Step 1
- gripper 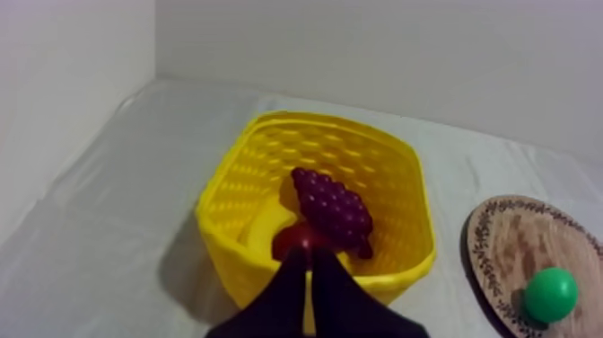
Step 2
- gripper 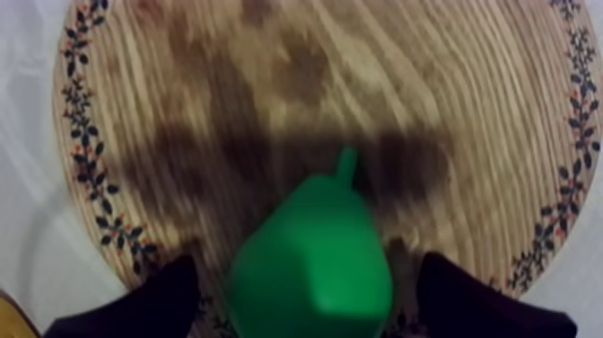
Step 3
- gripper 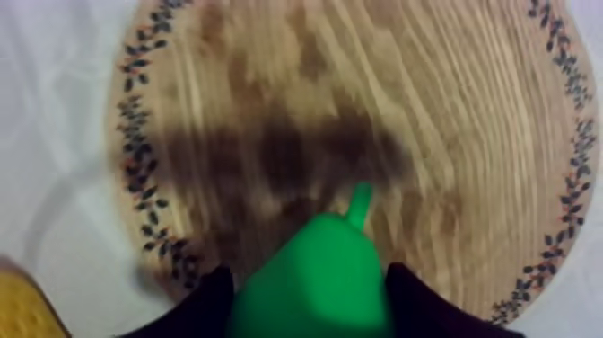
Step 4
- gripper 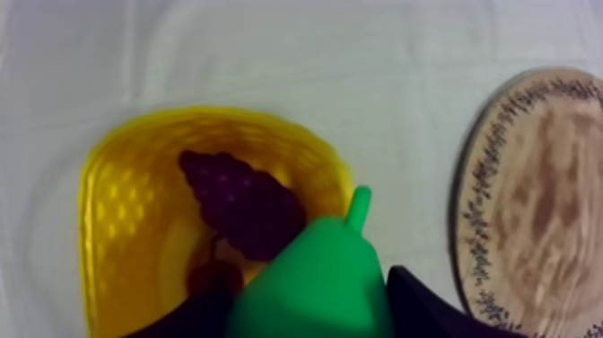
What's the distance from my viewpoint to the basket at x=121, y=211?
10 in
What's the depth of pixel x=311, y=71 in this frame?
13 in
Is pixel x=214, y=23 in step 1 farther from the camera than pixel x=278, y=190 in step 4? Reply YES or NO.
YES
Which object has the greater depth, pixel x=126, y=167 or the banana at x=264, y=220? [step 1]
pixel x=126, y=167
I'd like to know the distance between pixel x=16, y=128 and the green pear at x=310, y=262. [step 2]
9 in
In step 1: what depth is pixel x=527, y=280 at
14 in
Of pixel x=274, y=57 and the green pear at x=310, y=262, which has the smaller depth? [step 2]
the green pear at x=310, y=262
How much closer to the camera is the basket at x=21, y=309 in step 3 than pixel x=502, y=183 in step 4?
4 in
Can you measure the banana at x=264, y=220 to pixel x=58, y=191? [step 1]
12 in
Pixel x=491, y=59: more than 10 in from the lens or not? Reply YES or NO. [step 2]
NO
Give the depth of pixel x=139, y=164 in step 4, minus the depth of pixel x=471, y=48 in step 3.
3 in
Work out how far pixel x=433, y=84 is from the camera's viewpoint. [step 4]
12 in
